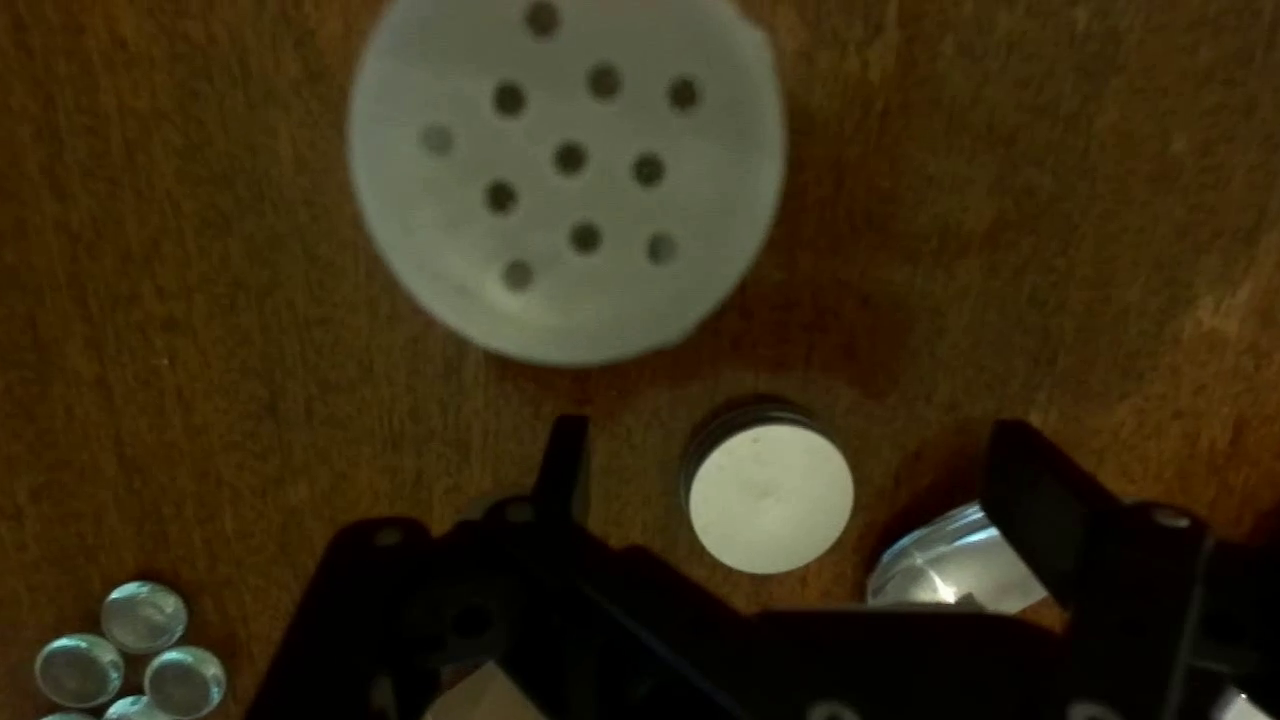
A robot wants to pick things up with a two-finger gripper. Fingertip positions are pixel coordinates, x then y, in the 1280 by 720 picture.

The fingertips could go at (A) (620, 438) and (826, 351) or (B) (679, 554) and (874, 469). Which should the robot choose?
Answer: B

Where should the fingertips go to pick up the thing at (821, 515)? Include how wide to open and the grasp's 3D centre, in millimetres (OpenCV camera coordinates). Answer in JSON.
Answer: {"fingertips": [[654, 535], [877, 434]], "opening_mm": 63, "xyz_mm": [31, 32, 190]}

